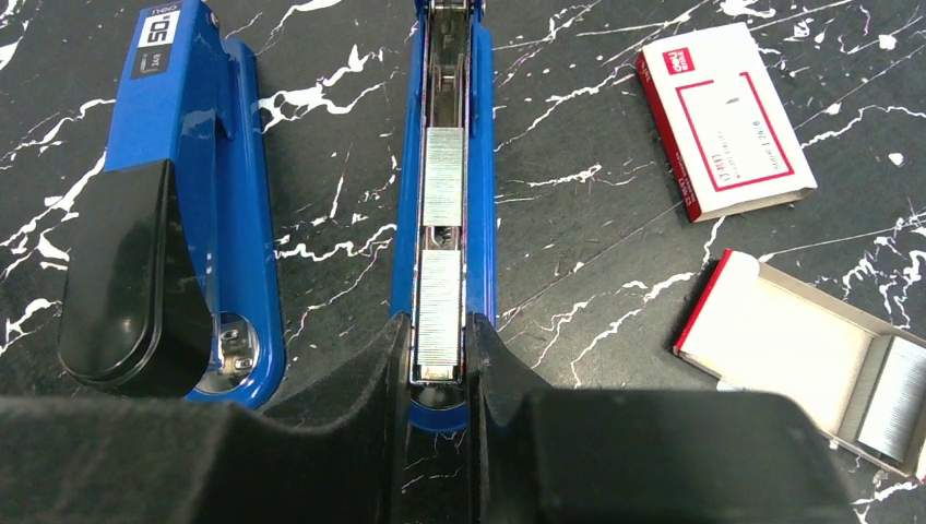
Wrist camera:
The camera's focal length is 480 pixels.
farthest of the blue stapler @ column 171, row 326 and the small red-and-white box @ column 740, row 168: small red-and-white box
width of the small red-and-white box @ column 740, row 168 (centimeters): 4.1
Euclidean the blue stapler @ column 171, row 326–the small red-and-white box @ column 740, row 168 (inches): 7.1
